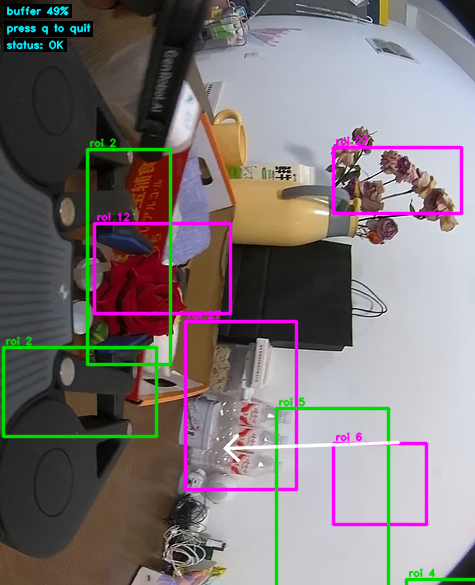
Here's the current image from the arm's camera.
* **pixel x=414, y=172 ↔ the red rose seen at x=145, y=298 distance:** 64.0 cm.
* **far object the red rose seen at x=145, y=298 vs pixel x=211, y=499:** Pixel x=211, y=499.
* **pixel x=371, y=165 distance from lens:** 74.2 cm.
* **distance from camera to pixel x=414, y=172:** 43.8 cm.
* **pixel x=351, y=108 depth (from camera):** 84.4 cm.
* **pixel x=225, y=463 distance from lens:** 53.4 cm.
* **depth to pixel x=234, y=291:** 59.7 cm.
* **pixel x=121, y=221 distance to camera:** 9.3 cm.
